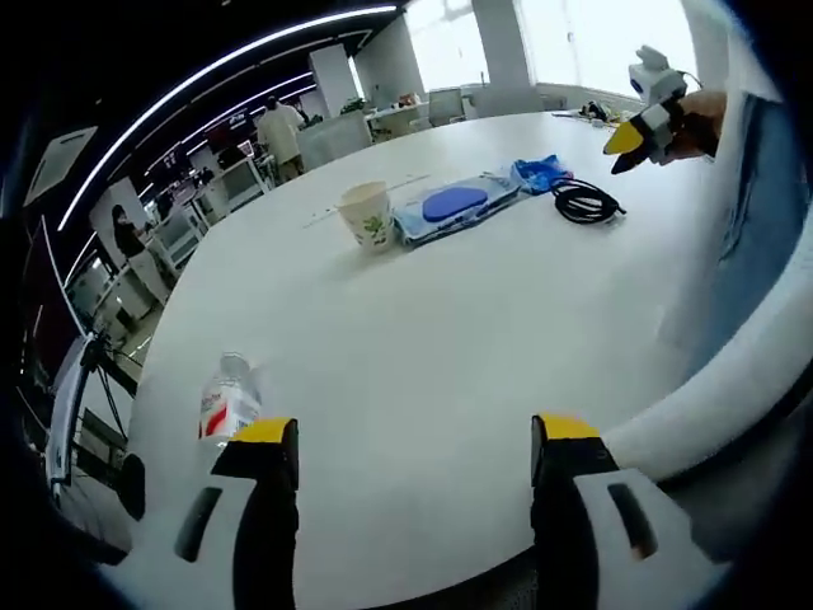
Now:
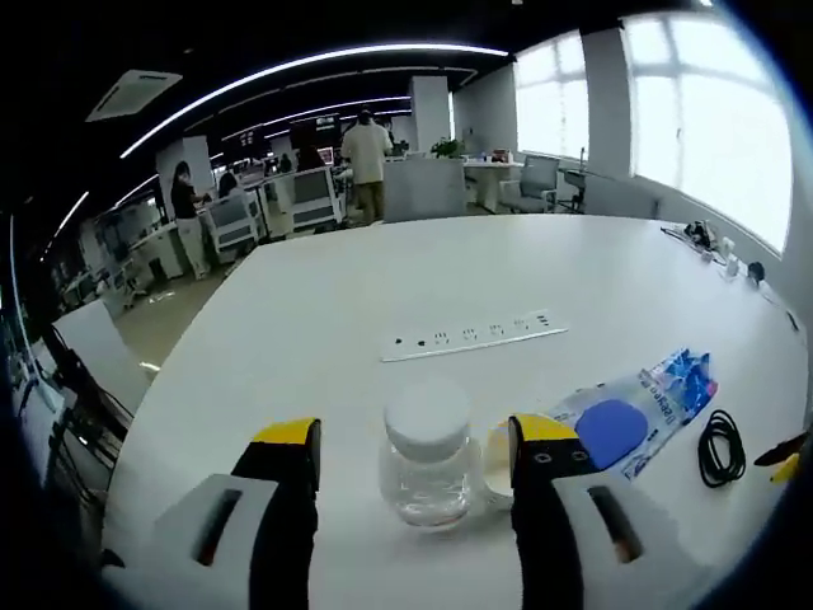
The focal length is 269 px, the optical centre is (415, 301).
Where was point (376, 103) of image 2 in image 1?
[281, 88]
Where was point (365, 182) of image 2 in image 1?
[286, 160]
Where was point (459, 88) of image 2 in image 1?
[357, 50]
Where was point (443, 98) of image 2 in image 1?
[344, 64]
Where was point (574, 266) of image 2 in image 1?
[446, 147]
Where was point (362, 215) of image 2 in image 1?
hidden
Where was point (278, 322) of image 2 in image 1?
[239, 245]
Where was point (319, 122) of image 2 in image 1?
[232, 122]
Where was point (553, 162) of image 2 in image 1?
[455, 91]
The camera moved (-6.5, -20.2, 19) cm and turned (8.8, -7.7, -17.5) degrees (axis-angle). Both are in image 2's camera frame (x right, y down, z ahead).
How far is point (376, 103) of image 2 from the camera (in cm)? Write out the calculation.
Match in image 1: (281, 88)
Lens distortion: too large to triangulate
Depth ≈ 473.1 cm
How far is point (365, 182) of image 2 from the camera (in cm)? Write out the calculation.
Match in image 1: (286, 160)
Lens distortion: too large to triangulate
Depth ≈ 240.0 cm
